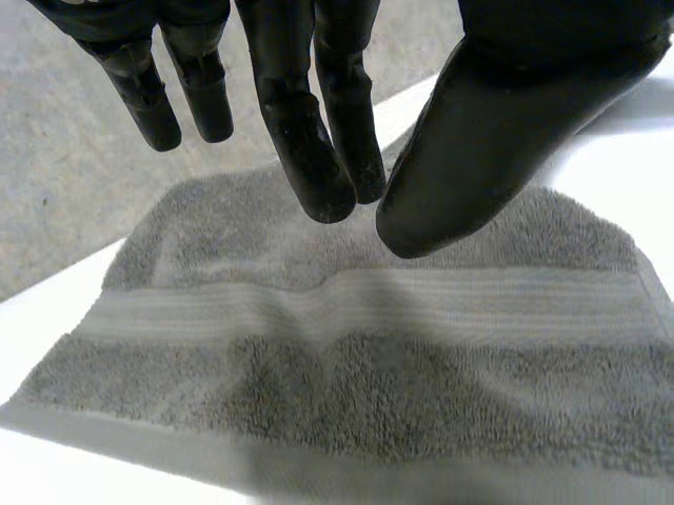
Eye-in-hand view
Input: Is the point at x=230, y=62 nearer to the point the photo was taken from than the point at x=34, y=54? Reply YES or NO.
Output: NO
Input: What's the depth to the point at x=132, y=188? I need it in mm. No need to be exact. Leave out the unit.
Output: 660
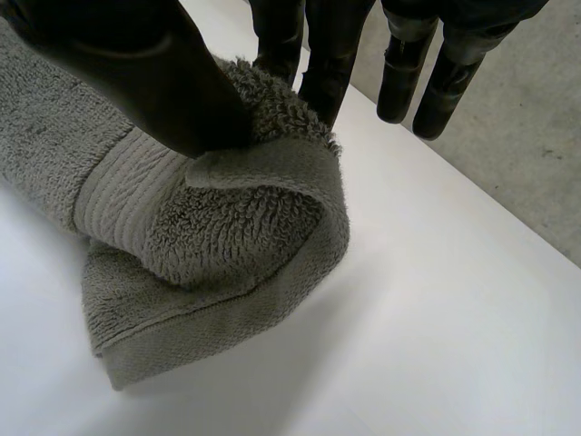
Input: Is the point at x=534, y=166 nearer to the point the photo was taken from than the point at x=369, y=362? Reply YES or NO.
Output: NO
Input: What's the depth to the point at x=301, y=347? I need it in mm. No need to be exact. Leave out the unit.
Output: 297
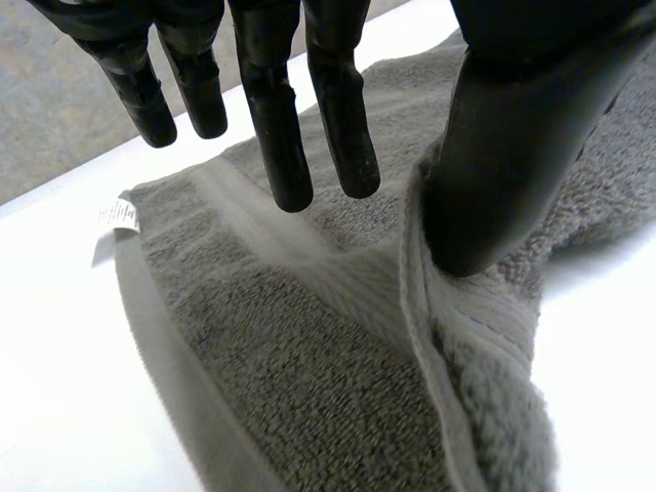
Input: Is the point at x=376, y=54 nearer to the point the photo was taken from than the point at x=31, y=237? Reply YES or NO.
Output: NO
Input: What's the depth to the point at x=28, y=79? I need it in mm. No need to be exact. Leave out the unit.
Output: 538
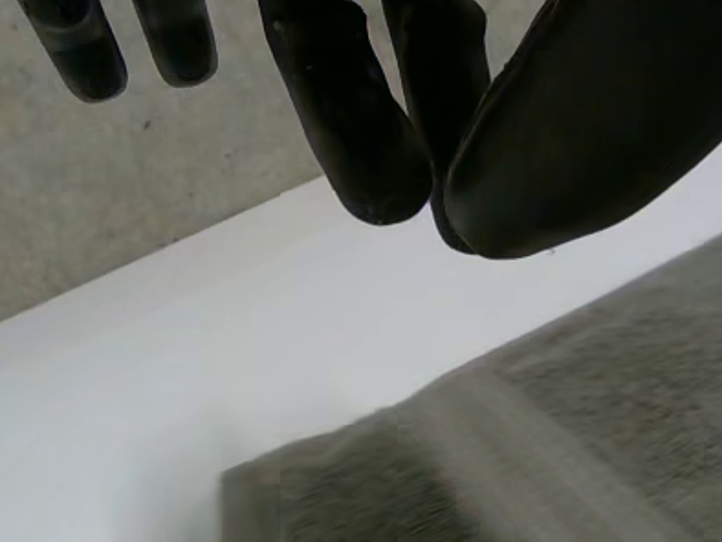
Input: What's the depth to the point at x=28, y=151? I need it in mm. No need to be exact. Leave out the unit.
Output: 589
